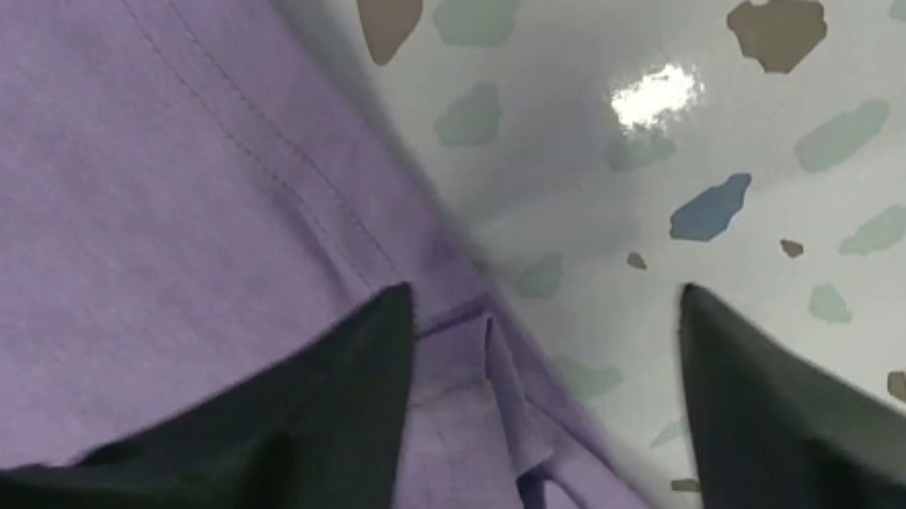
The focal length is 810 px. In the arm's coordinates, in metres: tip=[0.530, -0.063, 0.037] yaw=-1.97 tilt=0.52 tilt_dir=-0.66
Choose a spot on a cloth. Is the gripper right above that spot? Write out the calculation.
Cloth: at (136, 200)
Spot straight below the gripper: (532, 259)
Error right in the picture ≈ -0.074 m
Error up in the picture ≈ 0.018 m
Picture right, in the arm's axes = (cos(yaw), sin(yaw)) = (cos(-1.97), sin(-1.97)) = (-0.389, -0.921)
Picture up, in the arm's axes = (-sin(yaw), cos(yaw)) = (0.921, -0.389)
Move = error right × picture right + error up × picture up = -0.074 × (-0.389, -0.921) + 0.018 × (0.921, -0.389) = (0.045, 0.061) m
Goal = tip + move = (0.530, -0.063) + (0.045, 0.061) = (0.575, -0.002) m
Length of the move = √(0.045² + 0.061²) = 0.076 m
Lined up (within 0.02 m)? 0.076 ≥ 0.02, so no
